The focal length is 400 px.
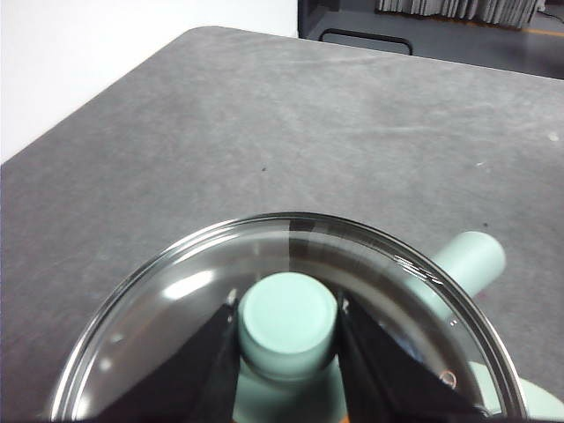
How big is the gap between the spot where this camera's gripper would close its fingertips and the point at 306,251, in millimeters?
62

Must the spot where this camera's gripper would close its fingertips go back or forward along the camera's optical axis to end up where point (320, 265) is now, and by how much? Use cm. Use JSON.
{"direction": "forward", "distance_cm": 5.7}

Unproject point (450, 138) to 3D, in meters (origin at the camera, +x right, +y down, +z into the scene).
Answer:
(0.208, -0.094, 0.516)

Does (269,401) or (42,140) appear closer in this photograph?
(269,401)

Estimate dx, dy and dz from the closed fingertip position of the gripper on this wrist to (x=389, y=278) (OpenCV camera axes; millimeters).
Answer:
(42, -1, 48)

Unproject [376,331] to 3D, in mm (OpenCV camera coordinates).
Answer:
(21, 29, 95)

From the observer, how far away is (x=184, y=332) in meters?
0.16

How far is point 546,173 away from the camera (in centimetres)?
46.7

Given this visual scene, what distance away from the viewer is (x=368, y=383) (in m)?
0.09

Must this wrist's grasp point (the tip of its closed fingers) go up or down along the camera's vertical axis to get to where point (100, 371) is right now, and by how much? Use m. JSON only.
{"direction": "down", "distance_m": 0.029}

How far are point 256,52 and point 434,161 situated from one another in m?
0.38

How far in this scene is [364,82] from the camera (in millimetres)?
623

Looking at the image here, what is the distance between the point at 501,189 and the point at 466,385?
1.174ft

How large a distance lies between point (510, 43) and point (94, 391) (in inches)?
125.57

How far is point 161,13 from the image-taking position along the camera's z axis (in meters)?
0.68

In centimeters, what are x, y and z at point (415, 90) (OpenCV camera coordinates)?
(19.1, -18.3, 60.5)

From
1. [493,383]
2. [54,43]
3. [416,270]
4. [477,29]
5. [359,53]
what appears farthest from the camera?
[477,29]

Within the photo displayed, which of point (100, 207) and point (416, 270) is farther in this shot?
point (100, 207)

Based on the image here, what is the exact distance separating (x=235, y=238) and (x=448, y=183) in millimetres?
340

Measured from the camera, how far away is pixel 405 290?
0.549 ft

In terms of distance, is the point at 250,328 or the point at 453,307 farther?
the point at 453,307

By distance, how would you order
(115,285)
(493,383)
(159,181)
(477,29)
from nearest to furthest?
(493,383) < (115,285) < (159,181) < (477,29)

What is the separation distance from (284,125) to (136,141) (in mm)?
190

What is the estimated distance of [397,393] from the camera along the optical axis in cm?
7.2

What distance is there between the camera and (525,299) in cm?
34.6

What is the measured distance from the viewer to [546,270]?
36.7cm

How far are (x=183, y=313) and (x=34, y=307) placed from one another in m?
0.24
